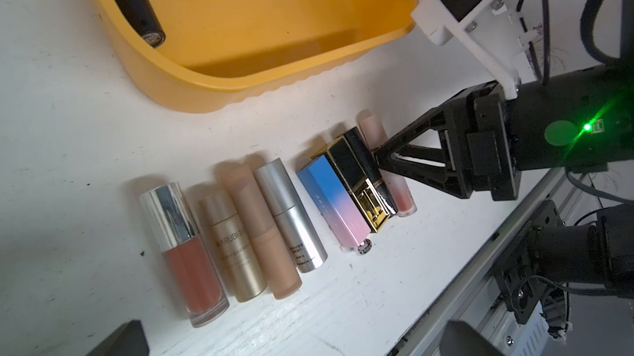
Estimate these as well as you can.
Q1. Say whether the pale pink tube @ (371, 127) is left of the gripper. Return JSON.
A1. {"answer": false}

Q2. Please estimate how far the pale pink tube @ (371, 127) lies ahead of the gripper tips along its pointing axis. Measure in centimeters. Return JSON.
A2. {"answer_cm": 18.7}

